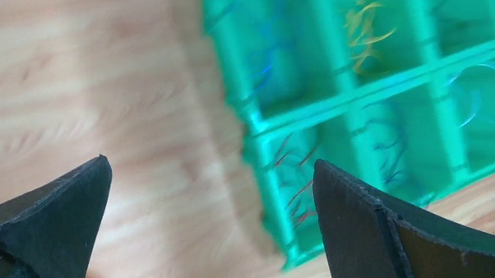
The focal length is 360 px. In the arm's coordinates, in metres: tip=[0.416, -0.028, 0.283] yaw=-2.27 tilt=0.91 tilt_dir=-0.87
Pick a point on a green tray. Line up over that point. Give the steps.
Green tray: pixel (399, 114)
Going straight down, the gripper lands at: (158, 137)
Gap right in the picture ≈ 0.324 m
Gap up in the picture ≈ 0.032 m
Picture right, in the arm's axes = (cos(yaw), sin(yaw)) = (cos(-2.27), sin(-2.27)) = (-0.644, -0.765)
Picture up, in the arm's axes = (-sin(yaw), cos(yaw)) = (0.765, -0.644)
Move = gap right * picture right + gap up * picture up = 0.324 * (-0.644, -0.765) + 0.032 * (0.765, -0.644) = (-0.184, -0.268) m
Target = tip + move = (0.416, -0.028) + (-0.184, -0.268) = (0.232, -0.296) m
Length of the move = sqrt((-0.184)^2 + (-0.268)^2) = 0.325 m
Lined up to begin with (within 0.02 m)? 0.325 >= 0.02, so no
